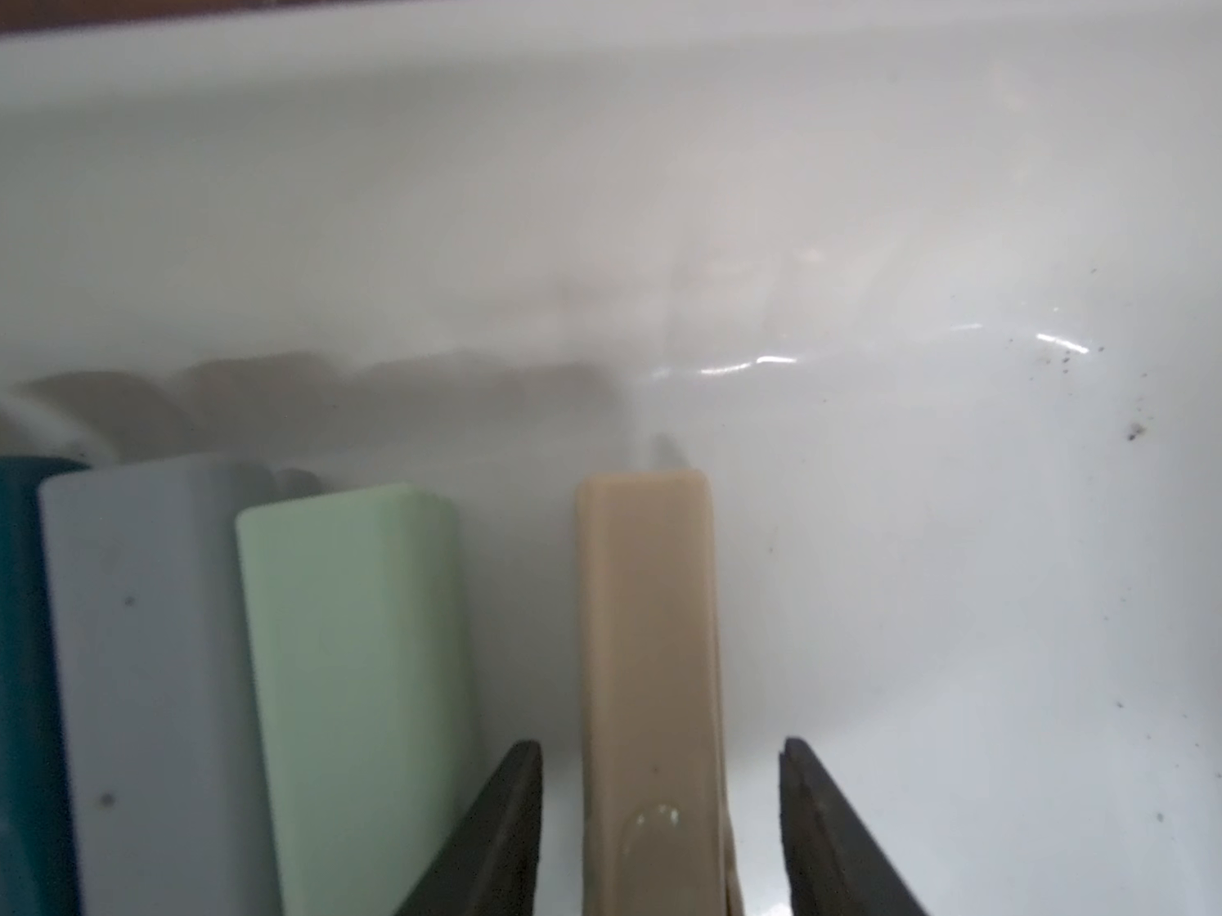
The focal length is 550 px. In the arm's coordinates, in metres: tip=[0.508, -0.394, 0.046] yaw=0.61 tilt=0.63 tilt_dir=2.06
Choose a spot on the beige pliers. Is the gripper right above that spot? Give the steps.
Beige pliers: pixel (652, 634)
Where the gripper would land: (658, 770)
Offset right in the image ≈ -0.003 m
Offset up in the image ≈ 0.024 m
Image right, in the arm's axes = (cos(yaw), sin(yaw)) = (cos(0.61), sin(0.61)) = (0.820, 0.573)
Image up, in the arm's axes = (-sin(yaw), cos(yaw)) = (-0.573, 0.820)
Move = offset right × image right + offset up × image up = -0.003 × (0.820, 0.573) + 0.024 × (-0.573, 0.820) = (-0.016, 0.018) m
Target = tip + move = (0.508, -0.394) + (-0.016, 0.018) = (0.492, -0.376) m
Distance to move = √((-0.016)² + 0.018²) = 0.024 m
Lined up (within 0.02 m)? 0.024 ≥ 0.02, so no
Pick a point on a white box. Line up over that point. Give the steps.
White box: pixel (897, 227)
Where the gripper would land: (658, 770)
Offset right in the image ≈ 0.050 m
Offset up in the image ≈ 0.097 m
Image right, in the arm's axes = (cos(yaw), sin(yaw)) = (cos(0.61), sin(0.61)) = (0.820, 0.573)
Image up, in the arm's axes = (-sin(yaw), cos(yaw)) = (-0.573, 0.820)
Move = offset right × image right + offset up × image up = 0.050 × (0.820, 0.573) + 0.097 × (-0.573, 0.820) = (-0.015, 0.108) m
Target = tip + move = (0.508, -0.394) + (-0.015, 0.108) = (0.493, -0.286) m
Distance to move = √((-0.015)² + 0.108²) = 0.109 m
Lined up to begin with (within 0.02 m)? 0.109 ≥ 0.02, so no
